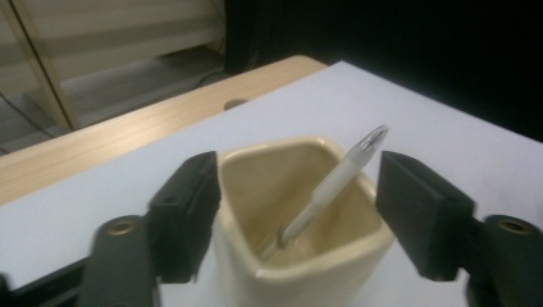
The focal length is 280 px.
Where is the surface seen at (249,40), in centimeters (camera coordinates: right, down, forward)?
(-11.9, -59.5, 145.3)

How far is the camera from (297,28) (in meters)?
1.23

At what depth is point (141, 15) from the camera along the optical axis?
4.368 ft

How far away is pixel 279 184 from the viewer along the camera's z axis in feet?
0.61

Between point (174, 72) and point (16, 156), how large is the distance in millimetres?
1682

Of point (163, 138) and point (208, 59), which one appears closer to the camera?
point (163, 138)

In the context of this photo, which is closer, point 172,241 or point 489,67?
point 172,241

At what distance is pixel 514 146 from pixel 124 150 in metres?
0.52

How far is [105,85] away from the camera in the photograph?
1644 millimetres

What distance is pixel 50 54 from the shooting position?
111.6cm

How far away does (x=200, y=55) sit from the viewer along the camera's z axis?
6.828ft

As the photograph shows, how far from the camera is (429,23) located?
604 millimetres

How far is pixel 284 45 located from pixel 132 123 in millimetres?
1113

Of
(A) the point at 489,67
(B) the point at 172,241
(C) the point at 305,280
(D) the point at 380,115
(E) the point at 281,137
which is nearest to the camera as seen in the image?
(B) the point at 172,241

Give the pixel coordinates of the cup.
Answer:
(300, 262)

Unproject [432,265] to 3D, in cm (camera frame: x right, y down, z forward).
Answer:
(4.1, 2.9, 7.1)

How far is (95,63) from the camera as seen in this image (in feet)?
4.17

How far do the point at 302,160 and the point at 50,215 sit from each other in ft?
0.72
